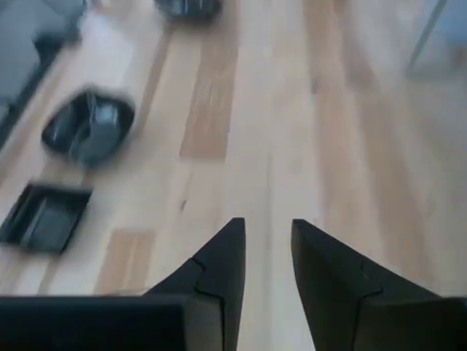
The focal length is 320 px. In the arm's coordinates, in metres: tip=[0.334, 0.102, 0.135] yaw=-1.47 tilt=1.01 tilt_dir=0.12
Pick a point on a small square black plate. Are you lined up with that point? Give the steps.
Small square black plate: at (42, 219)
Spot straight below the gripper: (259, 327)
Error right in the image ≈ -0.183 m
Error up in the image ≈ 0.081 m
Image right, in the arm's axes = (cos(yaw), sin(yaw)) = (cos(-1.47), sin(-1.47)) = (0.101, -0.995)
Image up, in the arm's axes = (-sin(yaw), cos(yaw)) = (0.995, 0.101)
Move = error right × image right + error up × image up = -0.183 × (0.101, -0.995) + 0.081 × (0.995, 0.101) = (0.062, 0.190) m
Goal = tip + move = (0.334, 0.102) + (0.062, 0.190) = (0.396, 0.292) m
Length of the move = √(0.062² + 0.190²) = 0.200 m
Lined up (within 0.02 m)? 0.200 ≥ 0.02, so no
